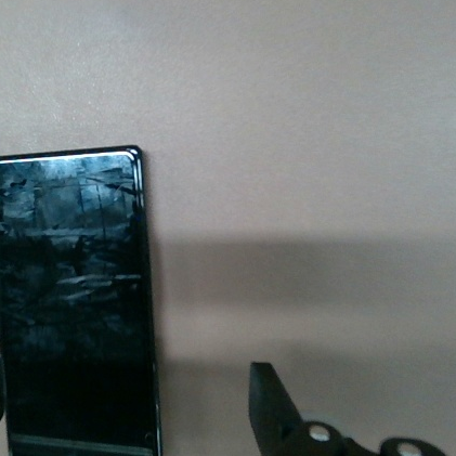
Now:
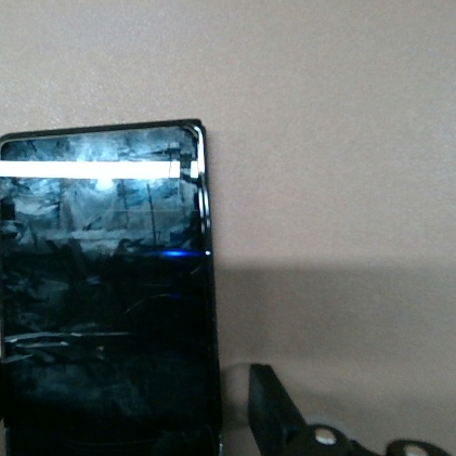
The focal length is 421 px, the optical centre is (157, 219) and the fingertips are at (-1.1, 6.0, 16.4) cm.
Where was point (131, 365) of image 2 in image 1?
[89, 326]
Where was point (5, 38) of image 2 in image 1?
out of view
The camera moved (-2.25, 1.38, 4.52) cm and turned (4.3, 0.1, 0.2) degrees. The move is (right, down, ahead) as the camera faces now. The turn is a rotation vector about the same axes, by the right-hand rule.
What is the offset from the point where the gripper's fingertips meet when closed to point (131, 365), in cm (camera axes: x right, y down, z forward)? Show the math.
Same point in image 1: (89, 326)
Lens distortion: small
Corrected for the turn = (89, 326) rotated by (-4.3, -0.1, -0.2) degrees = (87, 361)
Shift in x = 87 - 131 = -44 px
Pixels from centre = 87 - 157 = -70 px
Depth = (focal length × move right - pixels from centre × move ahead) / shift = (421 × (-2.25) - (-70) × 4.52) / (-44) = (-947.25 - (-316.4)) / (-44) = -630.85 / (-44) = 14.3 cm
Right of the camera = (x - centre x) × depth / focal length = (131 - 157) × 14.3 / 421 = -0.9 cm
Down from the camera = (y - centre y) × depth / focal length = (365 - 219) × 14.3 / 421 = 5.0 cm
From the fingertips = (right, down, depth) - fingertips = (-0.9, 5.0, 14.3) - (-1.1, 6.0, 16.4) = (0.2, -1.0, -2.1) cm
Between the fingers? maybe
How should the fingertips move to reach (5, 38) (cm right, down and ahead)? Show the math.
Same point in image 1: out of view, so can't triangulate
Estimated depth ≈ 14.8 cm
Right of the camera = (x - centre x) × depth / focal length = (5 - 157) × 14.8 / 421 = -5.3 cm
Down from the camera = (y - centre y) × depth / focal length = (38 - 219) × 14.8 / 421 = -6.4 cm
From the fingertips = (right, down, depth) - fingertips = (-5.3, -6.4, 14.8) - (-1.1, 6.0, 16.4) = (-4.2, -12.4, -1.6) cm
Between the fingers? no
